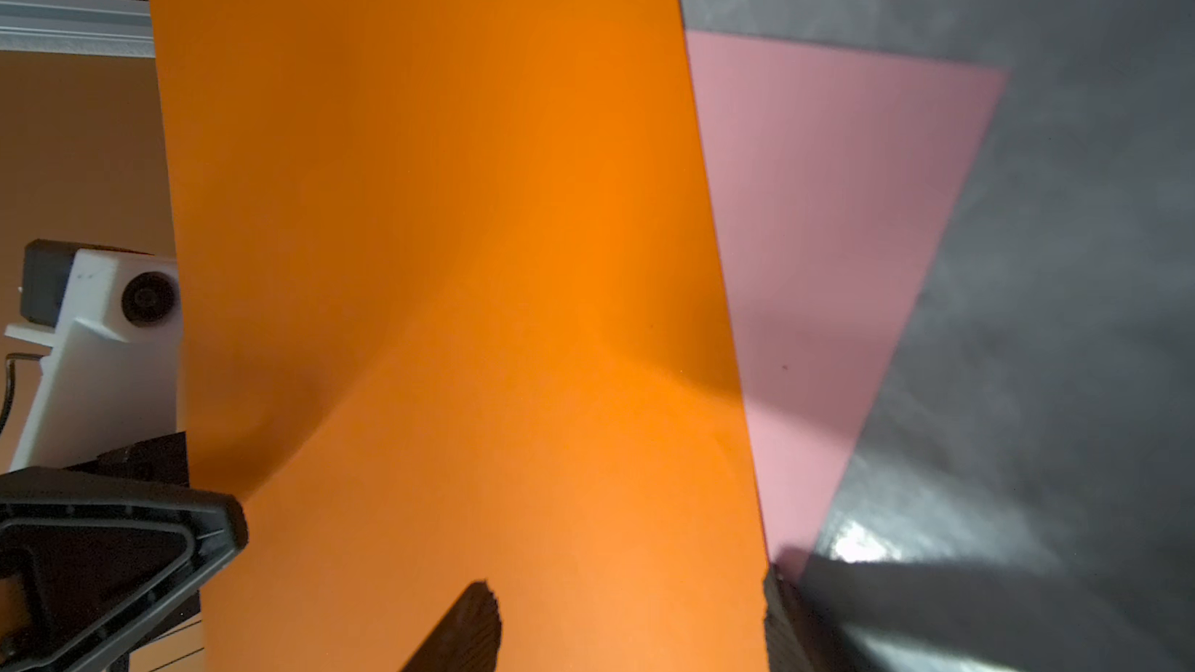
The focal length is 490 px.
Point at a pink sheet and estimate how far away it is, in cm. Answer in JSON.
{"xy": [841, 137], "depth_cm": 6.9}
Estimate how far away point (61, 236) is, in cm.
49.0
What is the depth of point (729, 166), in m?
0.087
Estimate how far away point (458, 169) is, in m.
0.134
